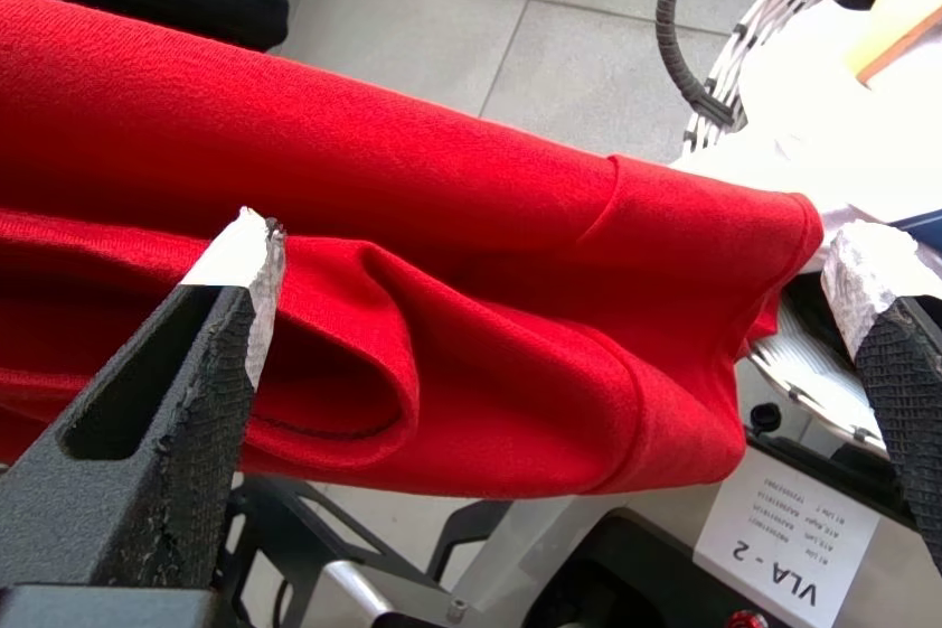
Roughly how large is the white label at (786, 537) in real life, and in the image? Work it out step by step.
Actual size ~ 9.9 cm
Edge pixels: (754, 601), (816, 482)
Size in the image = sqrt((816 - 754)**2 + (601 - 482)**2) = 134 px
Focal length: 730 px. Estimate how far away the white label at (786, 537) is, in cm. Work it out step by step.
Distance from the camera = focal length * actual size / size in the image = 730 * 9.9 / 134 = 53.9 cm
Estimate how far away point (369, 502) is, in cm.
111.3
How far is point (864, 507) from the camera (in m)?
0.490
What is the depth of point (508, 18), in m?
1.153
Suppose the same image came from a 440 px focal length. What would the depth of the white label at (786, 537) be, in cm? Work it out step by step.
Distance from the camera = focal length * actual size / size in the image = 440 * 9.9 / 134 = 32.5 cm
